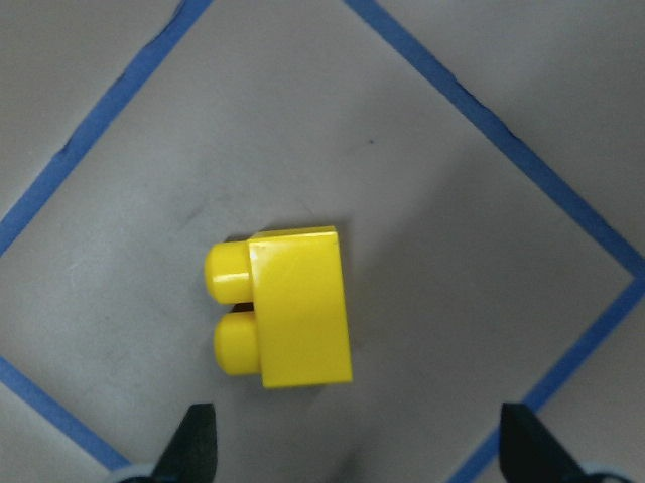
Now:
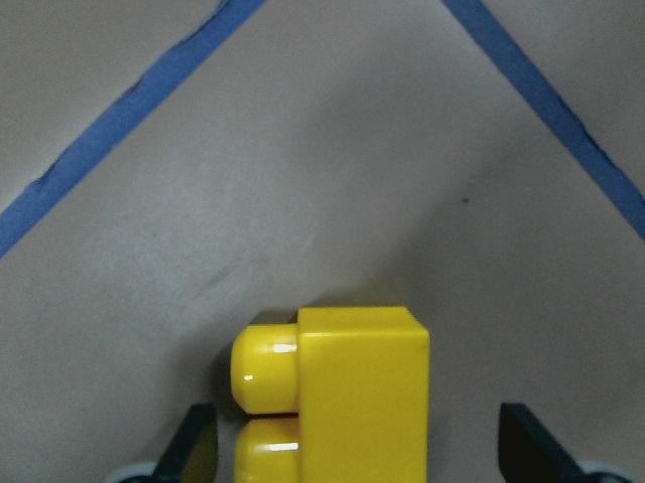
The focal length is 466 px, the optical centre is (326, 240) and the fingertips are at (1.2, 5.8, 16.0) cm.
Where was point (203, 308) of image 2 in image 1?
[185, 237]
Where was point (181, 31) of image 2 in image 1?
[150, 34]
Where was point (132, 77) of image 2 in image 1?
[119, 70]
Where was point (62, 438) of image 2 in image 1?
[93, 338]
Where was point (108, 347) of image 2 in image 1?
[120, 271]
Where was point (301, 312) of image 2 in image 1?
[255, 234]
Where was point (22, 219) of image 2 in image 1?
[52, 180]
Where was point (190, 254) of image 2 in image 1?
[173, 197]
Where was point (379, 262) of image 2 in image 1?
[311, 194]
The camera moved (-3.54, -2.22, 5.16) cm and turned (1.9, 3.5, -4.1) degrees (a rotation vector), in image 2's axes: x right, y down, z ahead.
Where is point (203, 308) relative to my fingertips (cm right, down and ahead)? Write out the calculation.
Match in image 1: (185, 237)
Lens distortion: small
Without the rotation = (185, 237) rotated by (-1.9, -3.5, 4.1) degrees = (153, 241)
Shift in y = 241 - 308 = -67 px
Pixels from centre = 241 - 240 = 1 px
Depth = (focal length × move down - pixels from centre × move ahead) / shift = (466 × (-2.22) - 1 × 5.16) / (-67) = (-1034.52 - 5.16) / (-67) = -1039.68 / (-67) = 15.5 cm
Right of the camera = (x - centre x) × depth / focal length = (203 - 326) × 15.5 / 466 = -4.1 cm
Down from the camera = (y - centre y) × depth / focal length = (308 - 240) × 15.5 / 466 = 2.3 cm
From the fingertips = (right, down, depth) - fingertips = (-4.1, 2.3, 15.5) - (1.2, 5.8, 16.0) = (-5.3, -3.5, -0.5) cm
Is that point where the fingertips would close? no
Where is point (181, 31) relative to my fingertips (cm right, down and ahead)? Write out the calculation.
Match in image 1: (150, 34)
Lens distortion: small
Without the rotation = (150, 34) rotated by (-1.9, -3.5, 4.1) degrees = (135, 34)
Shift in x = 135 - 181 = -46 px
Pixels from centre = 135 - 326 = -191 px
Depth = (focal length × move right - pixels from centre × move ahead) / shift = (466 × (-3.54) - (-191) × 5.16) / (-46) = (-1649.64 - (-985.56)) / (-46) = -664.08 / (-46) = 14.4 cm
Right of the camera = (x - centre x) × depth / focal length = (181 - 326) × 14.4 / 466 = -4.5 cm
Down from the camera = (y - centre y) × depth / focal length = (31 - 240) × 14.4 / 466 = -6.5 cm
From the fingertips = (right, down, depth) - fingertips = (-4.5, -6.5, 14.4) - (1.2, 5.8, 16.0) = (-5.7, -12.3, -1.6) cm
Is that point where the fingertips would close? no
